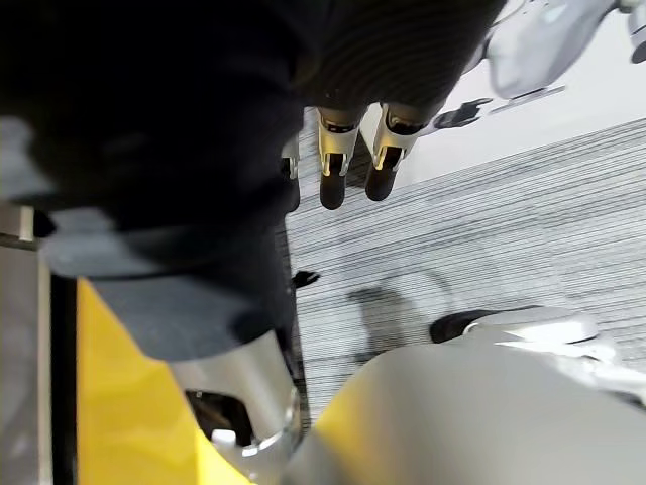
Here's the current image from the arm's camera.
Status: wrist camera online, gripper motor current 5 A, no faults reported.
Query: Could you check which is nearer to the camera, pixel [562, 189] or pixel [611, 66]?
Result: Pixel [611, 66].
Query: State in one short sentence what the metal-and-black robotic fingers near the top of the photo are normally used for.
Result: They are normally used for gripping and handling objects.
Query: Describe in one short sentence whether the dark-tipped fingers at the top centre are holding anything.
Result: The dark-tipped fingers are empty and not holding anything.
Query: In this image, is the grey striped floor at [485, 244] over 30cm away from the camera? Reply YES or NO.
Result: YES.
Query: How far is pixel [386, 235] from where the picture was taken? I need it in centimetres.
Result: 61.9cm.
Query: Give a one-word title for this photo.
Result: Robotics
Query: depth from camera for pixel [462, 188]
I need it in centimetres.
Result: 55.0cm.
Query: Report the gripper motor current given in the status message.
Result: 5 A
